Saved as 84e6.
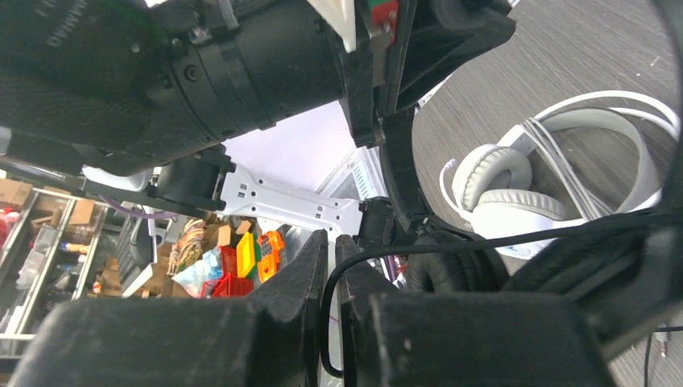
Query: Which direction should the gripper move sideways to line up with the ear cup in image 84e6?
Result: right
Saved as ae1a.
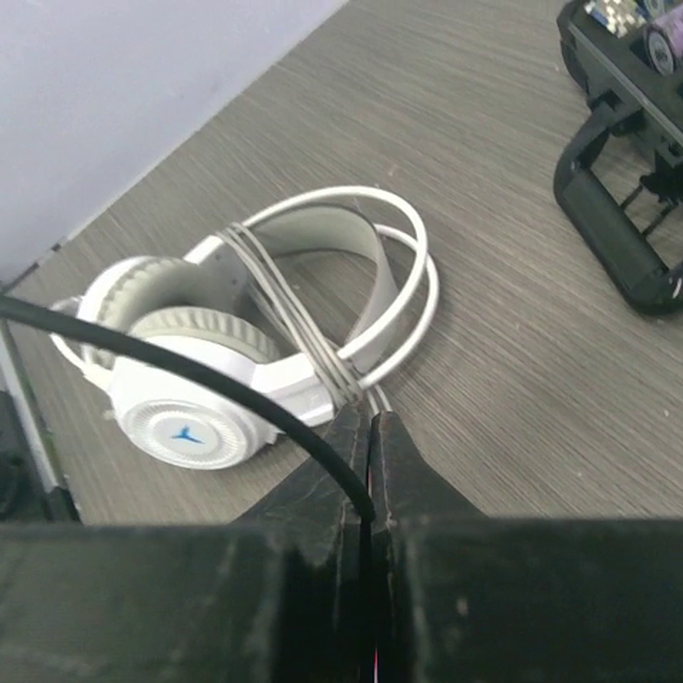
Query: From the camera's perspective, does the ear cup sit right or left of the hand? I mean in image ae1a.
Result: left
